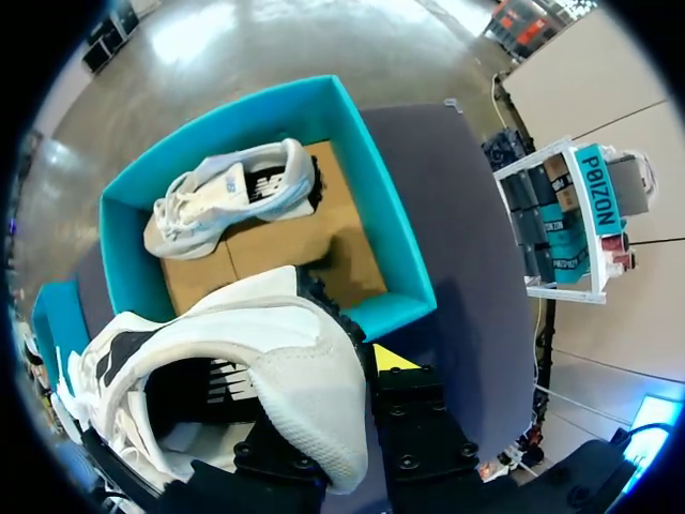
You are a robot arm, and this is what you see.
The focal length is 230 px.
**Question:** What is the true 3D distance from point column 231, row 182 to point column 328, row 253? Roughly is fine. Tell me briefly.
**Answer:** I'd say 7 inches.

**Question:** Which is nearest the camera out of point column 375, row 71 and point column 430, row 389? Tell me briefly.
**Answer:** Pretty sure it's point column 430, row 389.

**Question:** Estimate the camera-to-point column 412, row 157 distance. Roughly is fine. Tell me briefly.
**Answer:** Maybe 14 inches.

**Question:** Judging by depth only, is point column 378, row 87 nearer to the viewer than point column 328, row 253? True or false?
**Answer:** false

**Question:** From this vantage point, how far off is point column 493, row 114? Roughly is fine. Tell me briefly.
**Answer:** It's about 53 inches away.

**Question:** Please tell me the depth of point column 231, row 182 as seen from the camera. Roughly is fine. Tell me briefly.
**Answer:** It's 9 inches away.

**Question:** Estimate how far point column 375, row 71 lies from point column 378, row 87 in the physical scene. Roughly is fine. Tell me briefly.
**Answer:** Roughly 7 inches.

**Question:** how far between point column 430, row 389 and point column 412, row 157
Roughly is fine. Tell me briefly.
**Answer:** Straight line: 15 inches.

